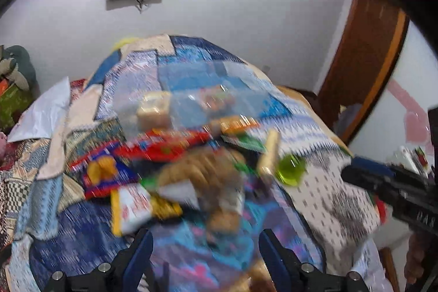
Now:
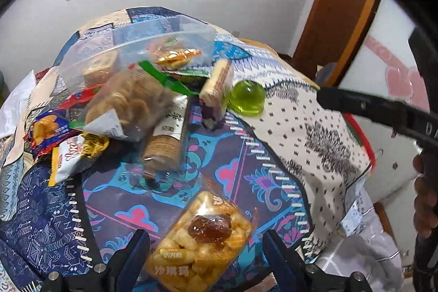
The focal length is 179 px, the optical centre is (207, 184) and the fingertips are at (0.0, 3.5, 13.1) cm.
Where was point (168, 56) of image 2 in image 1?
[230, 123]
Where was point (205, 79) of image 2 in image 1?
[261, 154]
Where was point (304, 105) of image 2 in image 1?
[333, 173]
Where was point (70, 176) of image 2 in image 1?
[136, 228]
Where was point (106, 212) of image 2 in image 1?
[173, 265]
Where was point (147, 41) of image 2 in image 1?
[199, 88]
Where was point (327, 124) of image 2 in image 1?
[349, 190]
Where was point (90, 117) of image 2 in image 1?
[163, 181]
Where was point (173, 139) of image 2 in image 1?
[237, 213]
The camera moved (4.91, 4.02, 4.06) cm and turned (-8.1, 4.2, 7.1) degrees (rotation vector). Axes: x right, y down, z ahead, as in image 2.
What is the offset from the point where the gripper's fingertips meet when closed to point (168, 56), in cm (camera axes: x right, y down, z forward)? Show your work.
Match in image 1: (230, 123)
Lens distortion: too large to triangulate
Estimated depth ≈ 16.7 cm
Right of the camera ≈ -4.5 cm
Down from the camera ≈ -15.1 cm
From the fingertips = (right, down, depth) - fingertips = (-4.5, -15.1, 16.7) - (0.0, 3.5, 13.1) = (-4.5, -18.6, 3.6) cm
Between the fingers? no
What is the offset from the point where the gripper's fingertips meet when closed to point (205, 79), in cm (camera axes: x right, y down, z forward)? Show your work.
Match in image 1: (261, 154)
Lens distortion: too large to triangulate
Estimated depth ≈ 17.7 cm
Right of the camera ≈ -0.2 cm
Down from the camera ≈ -11.9 cm
From the fingertips = (right, down, depth) - fingertips = (-0.2, -11.9, 17.7) - (0.0, 3.5, 13.1) = (-0.2, -15.4, 4.6) cm
Between the fingers? no
